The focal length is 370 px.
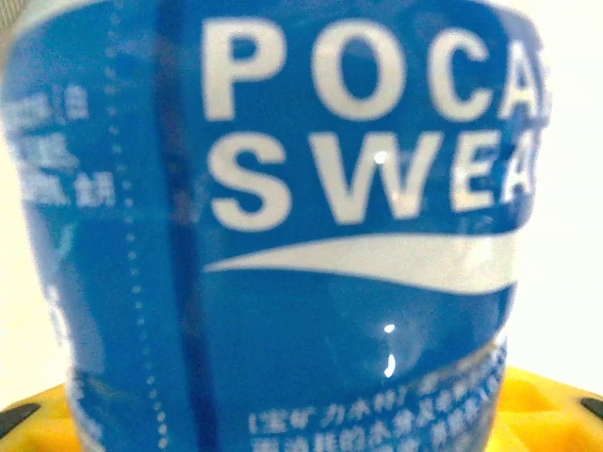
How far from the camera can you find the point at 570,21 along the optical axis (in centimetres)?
24.7

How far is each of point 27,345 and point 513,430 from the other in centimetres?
24.5

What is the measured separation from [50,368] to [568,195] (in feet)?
1.077

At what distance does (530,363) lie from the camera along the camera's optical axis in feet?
0.720

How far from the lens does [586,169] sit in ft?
0.771

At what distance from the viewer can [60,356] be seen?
0.208 m

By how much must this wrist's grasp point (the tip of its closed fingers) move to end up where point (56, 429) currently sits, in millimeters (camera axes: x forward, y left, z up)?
(-36, 40, 3)

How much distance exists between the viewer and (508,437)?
0.193ft

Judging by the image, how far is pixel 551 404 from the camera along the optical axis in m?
0.062

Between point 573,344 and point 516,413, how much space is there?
0.696 feet

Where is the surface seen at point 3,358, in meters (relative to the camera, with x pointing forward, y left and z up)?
(0.207, 0.169, -0.075)

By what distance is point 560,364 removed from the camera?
0.721ft

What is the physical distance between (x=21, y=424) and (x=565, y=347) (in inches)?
10.41

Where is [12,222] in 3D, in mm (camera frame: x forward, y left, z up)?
(216, 171, 2)

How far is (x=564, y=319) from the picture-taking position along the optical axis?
0.223m

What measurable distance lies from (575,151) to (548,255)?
71 mm

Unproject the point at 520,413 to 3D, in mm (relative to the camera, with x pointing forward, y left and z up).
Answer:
(59, -35, -30)

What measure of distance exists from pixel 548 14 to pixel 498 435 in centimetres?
28.9

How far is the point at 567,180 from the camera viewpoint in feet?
0.766
